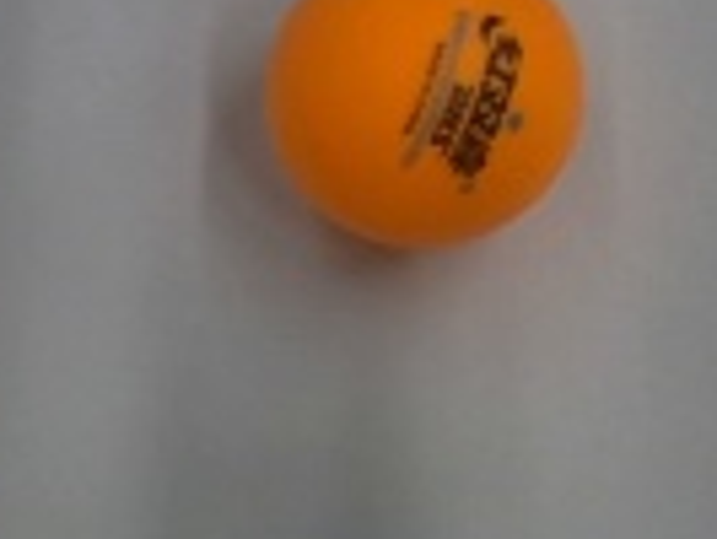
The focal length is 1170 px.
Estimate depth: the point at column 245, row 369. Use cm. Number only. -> 17.0
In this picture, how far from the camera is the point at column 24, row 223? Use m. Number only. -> 0.172
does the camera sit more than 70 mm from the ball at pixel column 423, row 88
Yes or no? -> yes
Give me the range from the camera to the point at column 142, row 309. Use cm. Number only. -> 17.1
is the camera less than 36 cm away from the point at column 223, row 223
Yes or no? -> yes
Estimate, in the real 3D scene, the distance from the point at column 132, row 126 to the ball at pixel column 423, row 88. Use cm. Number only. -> 5.6
